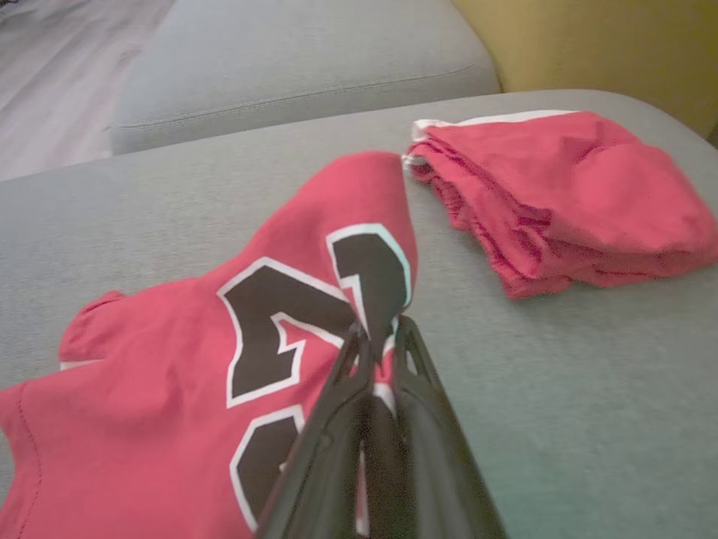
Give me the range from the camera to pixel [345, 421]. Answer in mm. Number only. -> 68
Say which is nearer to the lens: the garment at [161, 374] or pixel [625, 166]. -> garment at [161, 374]
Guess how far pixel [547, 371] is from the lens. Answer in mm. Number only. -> 172
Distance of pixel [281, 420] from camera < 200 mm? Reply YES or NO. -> YES
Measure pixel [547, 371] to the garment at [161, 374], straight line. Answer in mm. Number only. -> 174
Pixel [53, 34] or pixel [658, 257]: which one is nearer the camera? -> pixel [658, 257]
